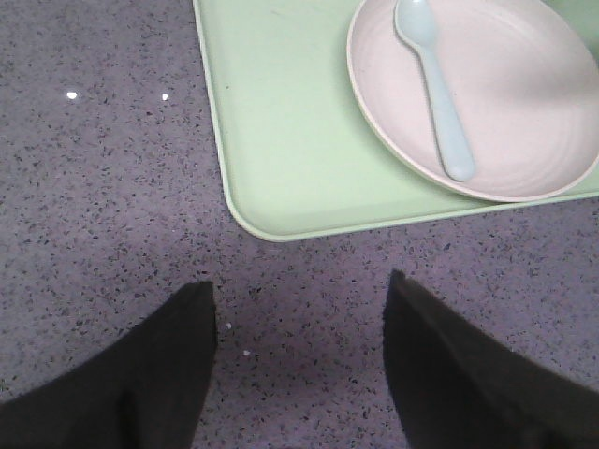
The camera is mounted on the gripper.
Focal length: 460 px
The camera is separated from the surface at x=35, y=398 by 6.8 centimetres.
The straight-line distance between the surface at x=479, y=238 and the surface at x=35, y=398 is 29.0 centimetres.
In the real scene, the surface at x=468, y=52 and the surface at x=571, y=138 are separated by 10.0 centimetres, point to point.
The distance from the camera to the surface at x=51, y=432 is 5.8 centimetres.
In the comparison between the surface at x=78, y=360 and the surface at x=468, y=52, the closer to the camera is the surface at x=78, y=360.
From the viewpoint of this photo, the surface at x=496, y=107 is 34.6 centimetres away.
